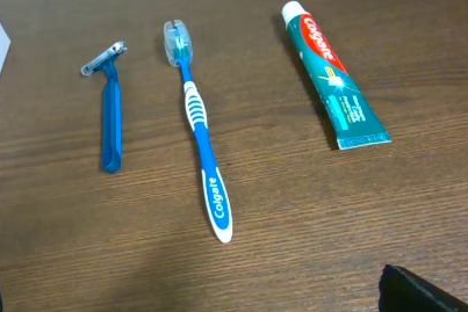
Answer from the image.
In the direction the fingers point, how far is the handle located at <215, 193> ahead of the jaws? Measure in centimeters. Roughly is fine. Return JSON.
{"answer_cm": 13}
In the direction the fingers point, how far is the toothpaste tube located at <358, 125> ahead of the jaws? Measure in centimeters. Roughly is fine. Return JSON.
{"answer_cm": 16}
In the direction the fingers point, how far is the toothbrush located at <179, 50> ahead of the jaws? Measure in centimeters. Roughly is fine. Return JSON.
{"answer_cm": 24}
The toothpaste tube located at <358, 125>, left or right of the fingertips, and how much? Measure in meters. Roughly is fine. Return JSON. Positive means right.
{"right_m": 0.11}
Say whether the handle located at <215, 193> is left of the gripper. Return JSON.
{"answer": false}
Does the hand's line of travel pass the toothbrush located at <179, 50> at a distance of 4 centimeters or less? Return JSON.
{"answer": true}
